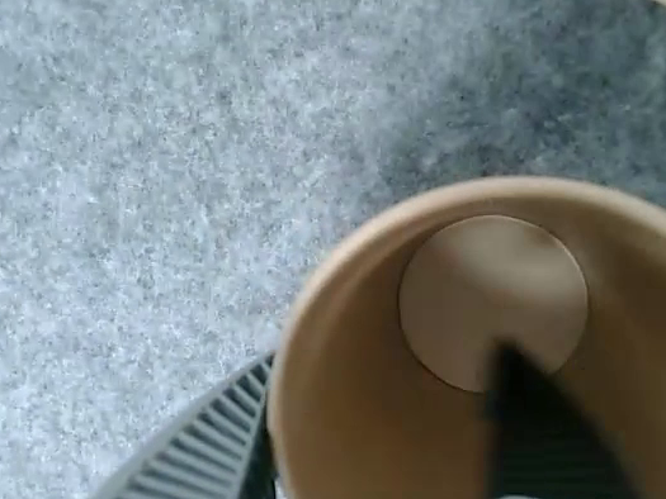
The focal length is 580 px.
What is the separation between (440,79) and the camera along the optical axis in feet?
0.544

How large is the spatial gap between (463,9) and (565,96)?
0.037m

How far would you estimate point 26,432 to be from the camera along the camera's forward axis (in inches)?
10.36

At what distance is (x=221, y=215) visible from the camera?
0.653ft

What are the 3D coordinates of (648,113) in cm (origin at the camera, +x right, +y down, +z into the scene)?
(8.4, -3.6, 15.3)

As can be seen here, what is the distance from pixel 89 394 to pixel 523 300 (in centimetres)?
18.2

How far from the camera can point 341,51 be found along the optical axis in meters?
0.172

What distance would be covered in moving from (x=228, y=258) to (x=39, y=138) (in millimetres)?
83

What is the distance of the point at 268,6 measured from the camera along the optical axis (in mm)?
175

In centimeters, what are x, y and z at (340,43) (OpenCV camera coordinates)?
(0.2, -6.1, 17.1)

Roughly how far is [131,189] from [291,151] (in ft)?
0.207

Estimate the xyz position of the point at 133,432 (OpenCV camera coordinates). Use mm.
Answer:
(-83, 76, 242)

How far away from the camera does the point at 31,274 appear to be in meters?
0.235

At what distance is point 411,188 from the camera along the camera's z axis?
17.6cm

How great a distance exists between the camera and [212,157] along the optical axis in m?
0.194

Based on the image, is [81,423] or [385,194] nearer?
[385,194]

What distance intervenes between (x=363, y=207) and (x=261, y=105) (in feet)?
0.148

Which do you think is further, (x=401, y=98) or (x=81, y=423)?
(x=81, y=423)

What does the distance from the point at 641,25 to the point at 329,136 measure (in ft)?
0.293

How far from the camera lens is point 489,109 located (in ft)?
0.540
